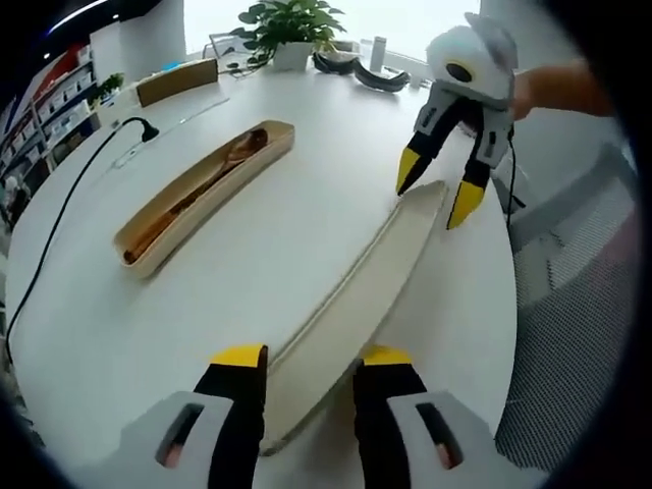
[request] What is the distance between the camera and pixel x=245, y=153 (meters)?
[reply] Roughly 0.200m from the viewpoint.
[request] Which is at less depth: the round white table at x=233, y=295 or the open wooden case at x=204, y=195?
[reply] Should be the round white table.
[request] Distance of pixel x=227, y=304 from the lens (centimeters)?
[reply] It's 13.1cm away.
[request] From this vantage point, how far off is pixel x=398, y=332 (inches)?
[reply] Its depth is about 5.2in.
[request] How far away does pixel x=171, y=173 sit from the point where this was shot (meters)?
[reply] 0.207m from the camera.
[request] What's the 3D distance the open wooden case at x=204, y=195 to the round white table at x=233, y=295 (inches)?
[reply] I'd say 3.4in.
